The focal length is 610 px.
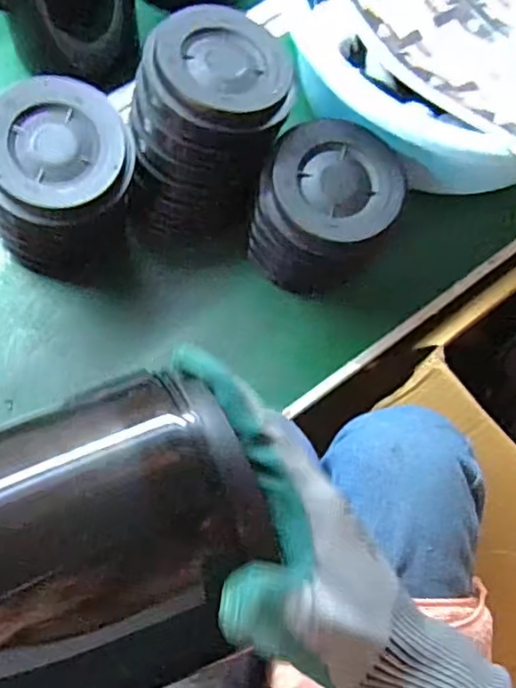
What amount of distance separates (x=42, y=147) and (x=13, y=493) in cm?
34.1

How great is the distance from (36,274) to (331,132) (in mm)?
294

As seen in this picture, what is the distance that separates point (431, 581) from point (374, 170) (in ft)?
1.084

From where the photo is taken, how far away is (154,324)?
0.612 m

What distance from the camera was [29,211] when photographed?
0.484 meters

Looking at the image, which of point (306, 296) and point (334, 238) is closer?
point (334, 238)

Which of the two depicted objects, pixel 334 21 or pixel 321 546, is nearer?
pixel 321 546

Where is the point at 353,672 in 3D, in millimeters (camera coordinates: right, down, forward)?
(38, 130, 232)

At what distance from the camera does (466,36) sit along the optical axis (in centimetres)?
60.3

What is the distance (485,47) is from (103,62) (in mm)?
360

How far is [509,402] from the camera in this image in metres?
0.880

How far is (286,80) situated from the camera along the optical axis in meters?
0.515

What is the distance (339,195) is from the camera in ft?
1.721

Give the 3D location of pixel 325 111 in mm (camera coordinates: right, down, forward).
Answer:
(54, -192, 545)

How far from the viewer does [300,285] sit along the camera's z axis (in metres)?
0.599

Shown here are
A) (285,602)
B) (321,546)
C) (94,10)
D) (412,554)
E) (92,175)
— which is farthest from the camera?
(94,10)

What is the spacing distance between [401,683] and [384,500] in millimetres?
176

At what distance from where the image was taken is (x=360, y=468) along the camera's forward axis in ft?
1.402

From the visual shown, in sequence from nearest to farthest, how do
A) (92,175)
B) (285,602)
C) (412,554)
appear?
(285,602), (412,554), (92,175)

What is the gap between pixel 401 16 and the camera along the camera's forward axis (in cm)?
61.8

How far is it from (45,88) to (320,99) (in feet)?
0.738

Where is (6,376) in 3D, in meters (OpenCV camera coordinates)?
(-0.231, 0.030, 0.541)

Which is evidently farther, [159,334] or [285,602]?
[159,334]
